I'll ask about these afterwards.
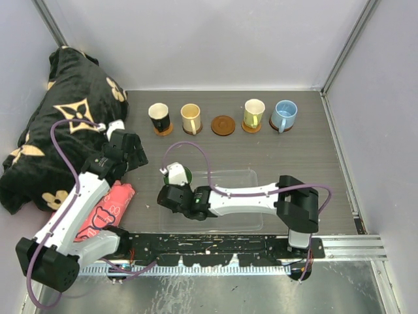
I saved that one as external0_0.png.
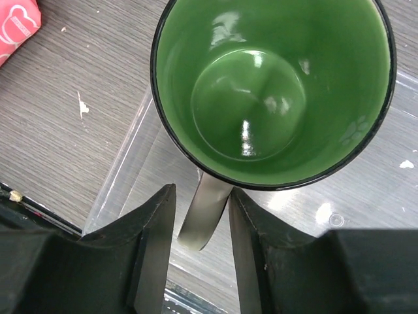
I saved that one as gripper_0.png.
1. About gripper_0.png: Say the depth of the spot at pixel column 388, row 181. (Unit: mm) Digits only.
211
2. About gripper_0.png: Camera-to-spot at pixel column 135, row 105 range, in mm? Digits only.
221
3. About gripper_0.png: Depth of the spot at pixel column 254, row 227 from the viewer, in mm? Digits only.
84
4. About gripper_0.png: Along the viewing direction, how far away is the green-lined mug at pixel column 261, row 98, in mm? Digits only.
173
